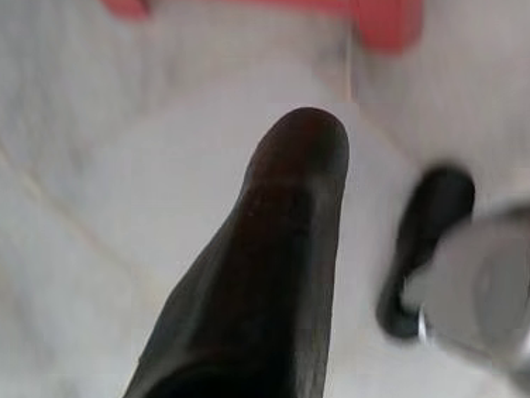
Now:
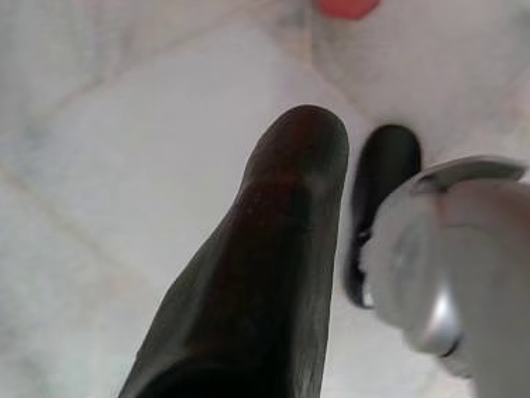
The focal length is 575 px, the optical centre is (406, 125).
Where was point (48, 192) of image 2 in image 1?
[91, 218]
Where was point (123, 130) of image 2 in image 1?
[165, 159]
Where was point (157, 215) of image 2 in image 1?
[196, 243]
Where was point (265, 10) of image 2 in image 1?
[308, 43]
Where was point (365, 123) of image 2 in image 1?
[407, 161]
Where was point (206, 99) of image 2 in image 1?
[247, 130]
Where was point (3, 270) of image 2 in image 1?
[45, 294]
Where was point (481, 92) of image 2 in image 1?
[519, 128]
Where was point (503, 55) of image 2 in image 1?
out of view
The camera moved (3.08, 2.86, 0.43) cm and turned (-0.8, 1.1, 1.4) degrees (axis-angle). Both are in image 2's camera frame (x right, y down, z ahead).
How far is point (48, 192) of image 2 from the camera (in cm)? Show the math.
In image 1: (91, 218)
Lens distortion: small
With the camera's turn undone = (91, 218) rotated by (0.8, -1.1, -1.4) degrees = (80, 219)
Parallax in x = 80 - 48 = 32 px
Pixels from centre = 80 - 406 = -326 px
Depth = (focal length * move right - pixels from centre * move ahead) / parallax = (575 * 3.08 - (-326) * 0.43) / 32 = (1771 - (-140.18)) / 32 = 1911.18 / 32 = 59.7 cm
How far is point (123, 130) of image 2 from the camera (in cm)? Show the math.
In image 1: (165, 159)
Lens distortion: small
With the camera's turn undone = (165, 159) rotated by (0.8, -1.1, -1.4) degrees = (153, 157)
Parallax in x = 153 - 123 = 30 px
Pixels from centre = 153 - 406 = -253 px
Depth = (focal length * move right - pixels from centre * move ahead) / parallax = (575 * 3.08 - (-253) * 0.43) / 30 = (1771 - (-108.79)) / 30 = 1879.79 / 30 = 62.7 cm
